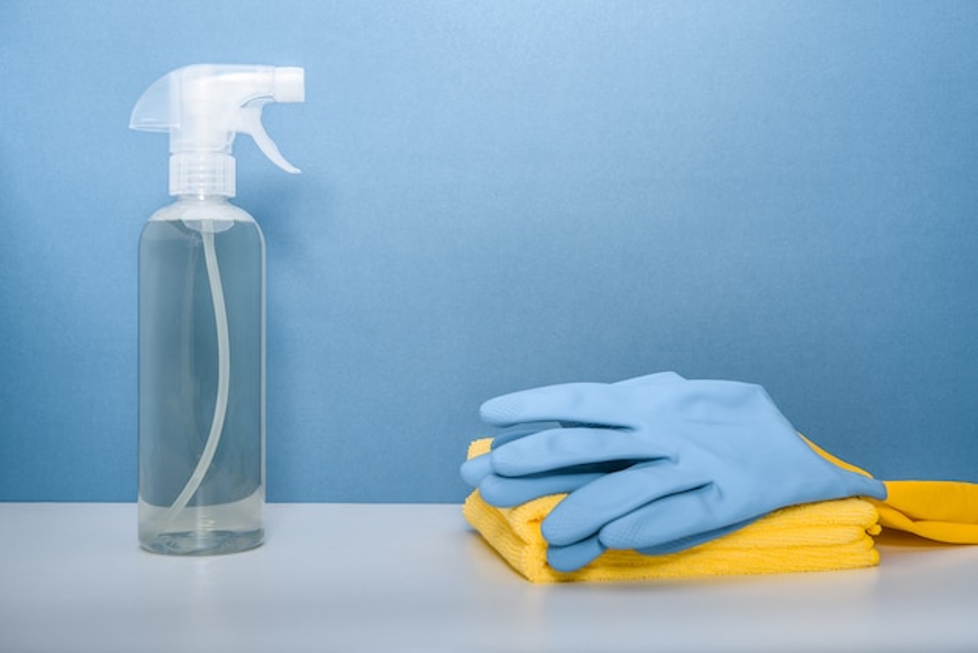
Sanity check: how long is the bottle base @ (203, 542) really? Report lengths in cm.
I'd say 6.4cm.
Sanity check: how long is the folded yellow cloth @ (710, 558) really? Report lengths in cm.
I'd say 20.6cm.
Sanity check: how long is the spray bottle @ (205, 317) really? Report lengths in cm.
I'd say 25.5cm.
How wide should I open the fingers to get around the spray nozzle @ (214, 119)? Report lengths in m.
Looks like 0.079m.
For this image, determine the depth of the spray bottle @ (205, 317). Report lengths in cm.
It's roughly 86.2cm from the lens.
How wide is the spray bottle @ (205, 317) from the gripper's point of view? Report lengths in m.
Roughly 0.064m.
